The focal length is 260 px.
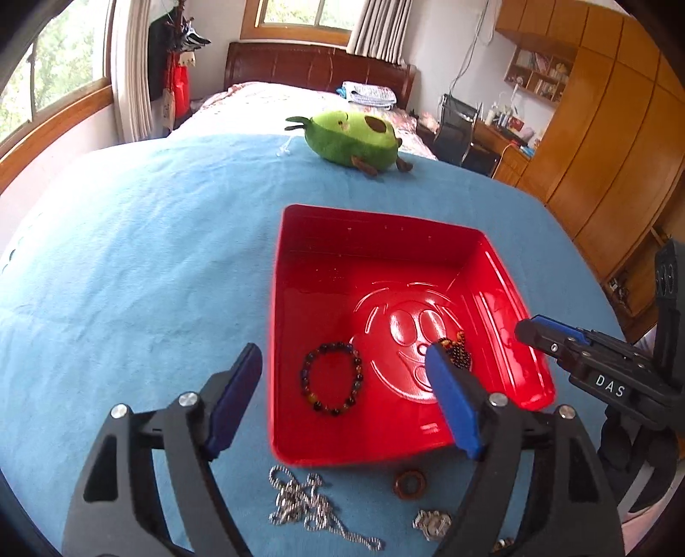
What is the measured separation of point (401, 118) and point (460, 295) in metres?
2.145

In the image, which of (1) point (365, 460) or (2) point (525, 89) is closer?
(1) point (365, 460)

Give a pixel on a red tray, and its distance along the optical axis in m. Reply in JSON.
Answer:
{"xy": [385, 239], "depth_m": 0.296}

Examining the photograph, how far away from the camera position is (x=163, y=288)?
0.229 metres

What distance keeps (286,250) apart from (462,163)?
2135 millimetres

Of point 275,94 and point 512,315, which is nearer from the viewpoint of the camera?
point 512,315

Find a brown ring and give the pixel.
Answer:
[409,484]

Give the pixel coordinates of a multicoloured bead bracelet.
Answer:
(332,378)

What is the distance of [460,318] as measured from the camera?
0.288 m

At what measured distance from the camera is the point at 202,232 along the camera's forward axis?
28.8 cm

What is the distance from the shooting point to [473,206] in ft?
1.564

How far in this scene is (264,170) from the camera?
401 mm

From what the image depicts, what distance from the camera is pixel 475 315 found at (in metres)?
0.297

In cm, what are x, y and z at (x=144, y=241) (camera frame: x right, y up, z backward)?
(-25.3, 5.1, -26.1)

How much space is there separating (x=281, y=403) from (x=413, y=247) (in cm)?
22.7

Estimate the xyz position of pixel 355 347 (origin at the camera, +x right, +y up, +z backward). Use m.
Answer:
(0.010, -0.061, -0.240)

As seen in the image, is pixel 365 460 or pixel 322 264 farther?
pixel 322 264

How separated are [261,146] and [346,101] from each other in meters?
1.832

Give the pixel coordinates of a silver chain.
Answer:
(308,507)

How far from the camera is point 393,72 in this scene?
189.7 centimetres

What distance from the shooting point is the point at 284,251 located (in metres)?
0.273

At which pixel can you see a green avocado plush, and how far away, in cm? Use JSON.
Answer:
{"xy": [352, 139], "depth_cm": 40.8}
